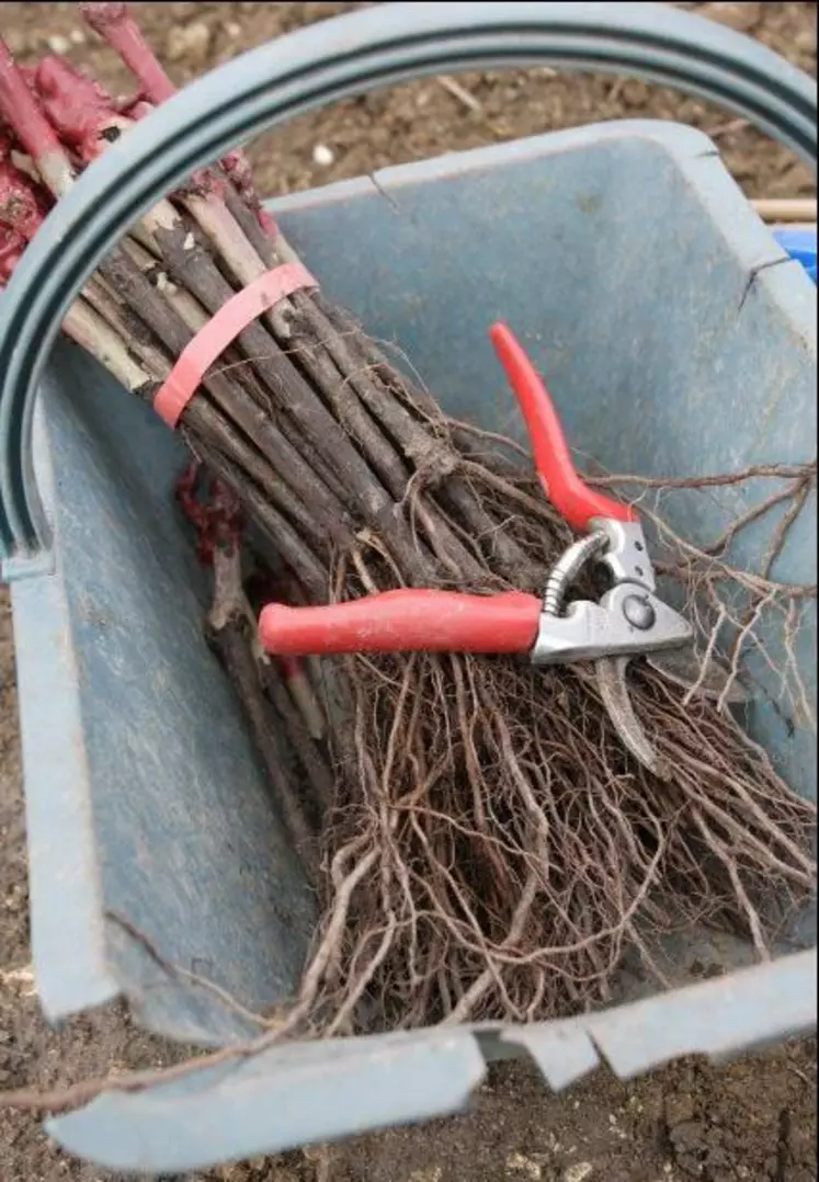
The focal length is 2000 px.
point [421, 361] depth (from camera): 1.019 metres.
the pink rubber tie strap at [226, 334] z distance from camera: 0.875 metres.
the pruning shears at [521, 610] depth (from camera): 0.822 metres.
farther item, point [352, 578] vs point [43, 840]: Point [352, 578].
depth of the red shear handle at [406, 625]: 0.814 metres.
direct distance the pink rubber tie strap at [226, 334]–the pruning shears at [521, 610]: 0.182 metres.
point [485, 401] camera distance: 1.032 metres.
